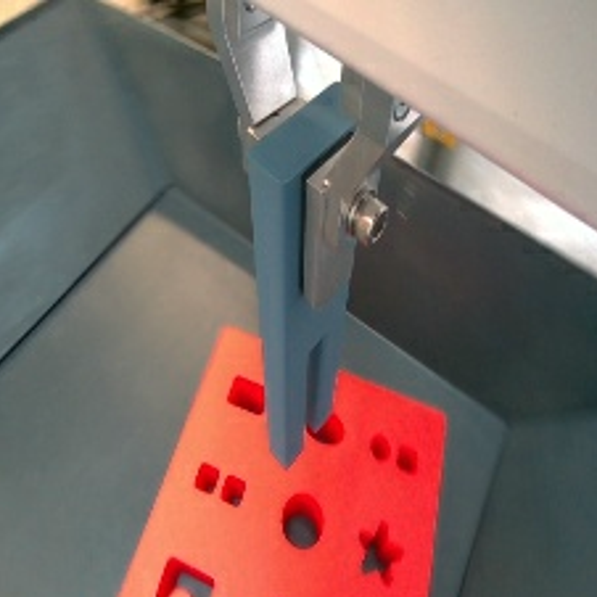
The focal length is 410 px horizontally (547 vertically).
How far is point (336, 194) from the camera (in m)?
0.12
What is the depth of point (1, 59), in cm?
46.6
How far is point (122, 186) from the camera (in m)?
0.54
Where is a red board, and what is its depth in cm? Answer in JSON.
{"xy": [249, 563], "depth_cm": 33.2}
